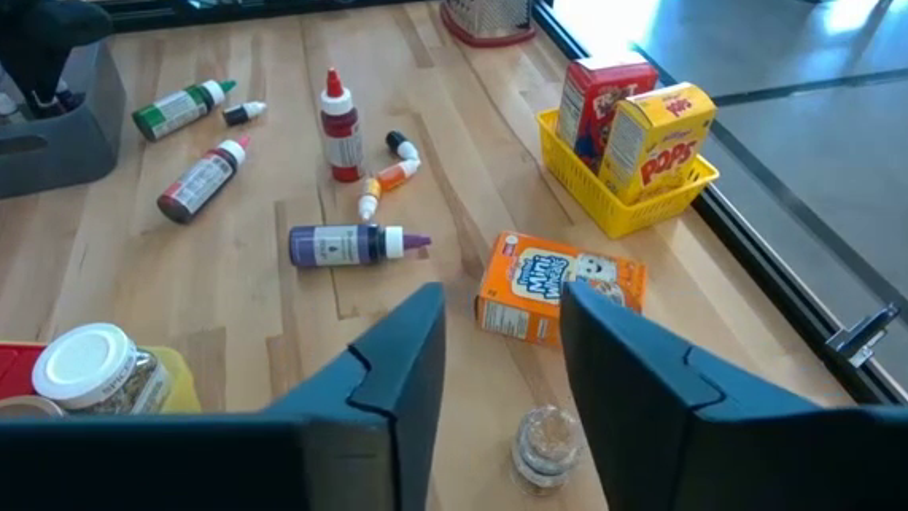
Measured along the approach axis, the fingertips are short of the small jar near (x=97, y=376) by 12.6 cm.
In the left-right direction, the small jar near (x=97, y=376) is displaced from the claw by 20.3 cm left.
Measured at the fingertips, my distance to the orange box near (x=533, y=263) is 30.9 cm.
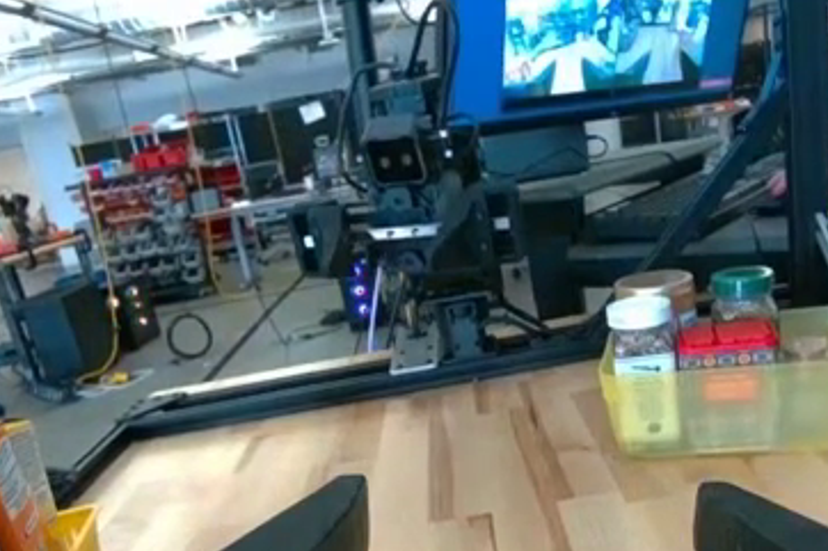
Measured along the approach axis, the fingertips are short of the white cap near (x=646, y=312) by 37.4 cm.
In the left-right direction, the white cap near (x=646, y=312) is displaced from the claw by 10.6 cm right.
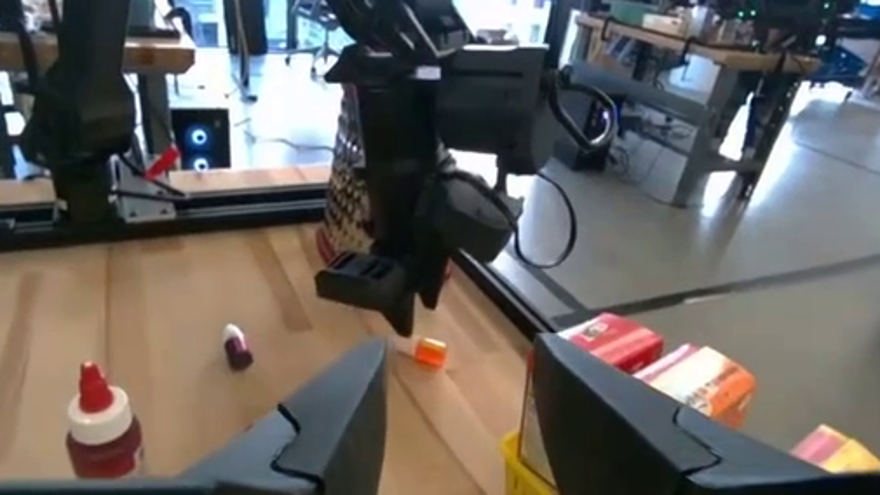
Measured along the approach axis, the fingertips are short of the red lid by 13.7 cm.
In the left-right direction, the red lid is displaced from the claw by 16.7 cm left.
